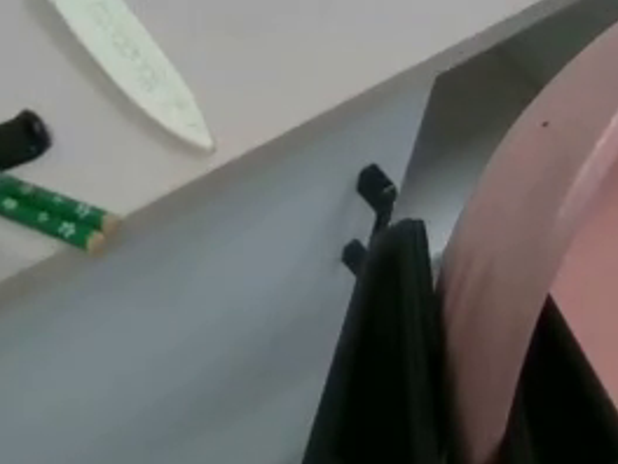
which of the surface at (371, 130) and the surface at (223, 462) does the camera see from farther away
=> The surface at (223, 462)
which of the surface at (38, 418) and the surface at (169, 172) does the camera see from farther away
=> The surface at (38, 418)
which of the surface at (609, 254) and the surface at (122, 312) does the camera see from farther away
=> The surface at (122, 312)
